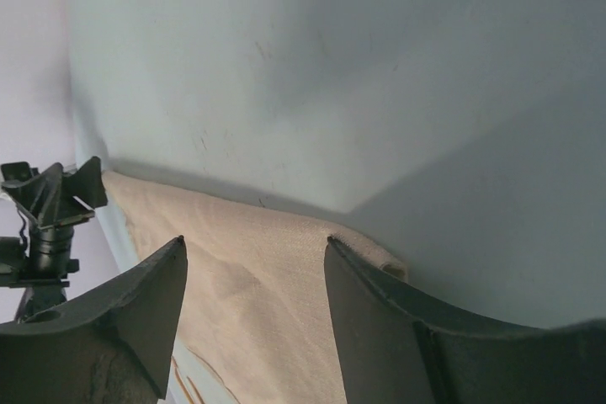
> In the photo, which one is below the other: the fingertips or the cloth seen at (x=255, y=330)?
the cloth seen at (x=255, y=330)
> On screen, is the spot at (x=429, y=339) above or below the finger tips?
below
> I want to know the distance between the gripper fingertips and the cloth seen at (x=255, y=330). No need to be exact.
119 millimetres
